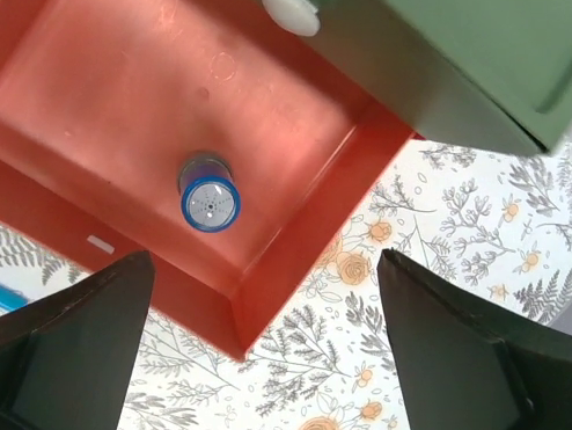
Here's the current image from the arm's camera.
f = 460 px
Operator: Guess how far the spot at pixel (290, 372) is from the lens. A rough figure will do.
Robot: About 0.40 m.
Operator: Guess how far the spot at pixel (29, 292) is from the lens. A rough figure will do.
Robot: About 0.32 m.
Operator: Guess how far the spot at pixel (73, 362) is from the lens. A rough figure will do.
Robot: About 0.09 m.
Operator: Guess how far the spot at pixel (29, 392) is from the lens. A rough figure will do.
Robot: About 0.07 m.
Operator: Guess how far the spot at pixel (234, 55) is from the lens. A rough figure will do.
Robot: About 0.25 m.
